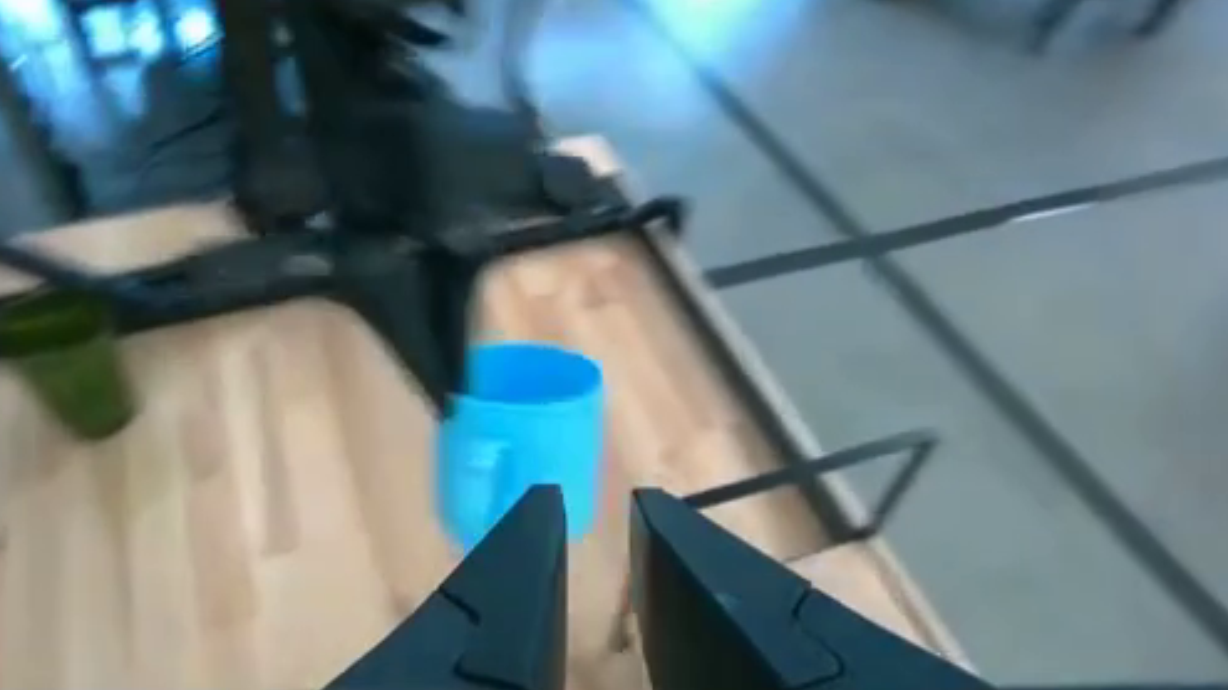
What would a ruler say the dark green cup is, lengthwise? Tell me briefly.
It measures roughly 131 millimetres.
I'm curious how wide the dark green cup is. Tell me briefly.
That'd be about 79 millimetres.
how far away is the blue mug near column 524, row 425 from the dark green cup near column 55, row 338
Tell me briefly.
Roughly 515 millimetres.
The dark green cup and the blue mug: which one is nearer to the camera? Tell me briefly.
Closer: the blue mug
